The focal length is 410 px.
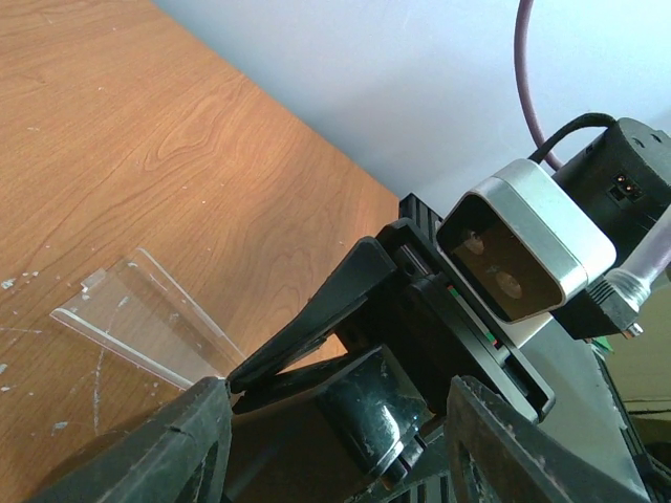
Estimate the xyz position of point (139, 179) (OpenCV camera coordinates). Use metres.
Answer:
(-0.177, -0.067, 0.377)

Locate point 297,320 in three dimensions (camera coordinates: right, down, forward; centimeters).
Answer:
(-1.3, 2.5, 15.2)

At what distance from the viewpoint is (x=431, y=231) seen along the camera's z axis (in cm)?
72.7

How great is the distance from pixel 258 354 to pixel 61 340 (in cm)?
18.2

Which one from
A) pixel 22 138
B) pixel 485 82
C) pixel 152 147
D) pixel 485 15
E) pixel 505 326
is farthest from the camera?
pixel 485 82

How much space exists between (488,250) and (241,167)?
0.400m

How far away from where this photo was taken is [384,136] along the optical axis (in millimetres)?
709

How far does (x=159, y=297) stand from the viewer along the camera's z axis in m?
0.318

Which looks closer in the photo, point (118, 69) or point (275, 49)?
point (118, 69)

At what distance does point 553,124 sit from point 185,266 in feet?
1.958

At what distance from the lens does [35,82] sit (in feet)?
1.208

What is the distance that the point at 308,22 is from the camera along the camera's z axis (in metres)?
0.622

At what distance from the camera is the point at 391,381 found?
0.120 metres

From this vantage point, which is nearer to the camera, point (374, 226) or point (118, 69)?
point (118, 69)

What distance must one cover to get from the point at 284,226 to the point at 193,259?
13.5 centimetres

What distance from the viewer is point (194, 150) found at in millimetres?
452

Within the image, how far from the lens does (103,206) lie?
1.096 ft

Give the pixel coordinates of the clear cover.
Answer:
(136, 325)
